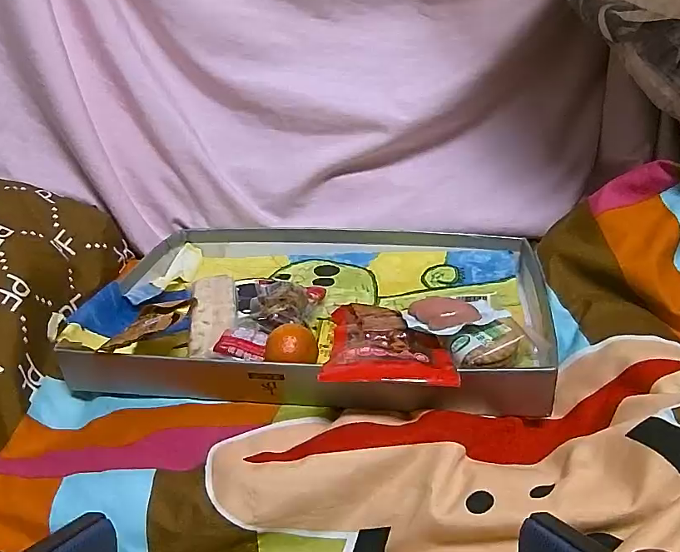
> how far away is the spot at pixel (334, 6) from the camera in this shot
(in millimetres) Number only.
630
> how far away is the spot at pixel (574, 219) from the camera in this shot
(in millimetres) Number only.
508
> how far away is the spot at pixel (560, 328) from the camera in this shot
(in millimetres) Number only.
432
> how far away is the spot at pixel (19, 229) from the camera in this shot
(in millimetres) Number only.
507
> how far away is the spot at pixel (539, 202) from the camera in this shot
(in millimetres) Number only.
617
> how far away is the spot at pixel (218, 500) from the camera in this shot
(in millimetres) Number only.
314
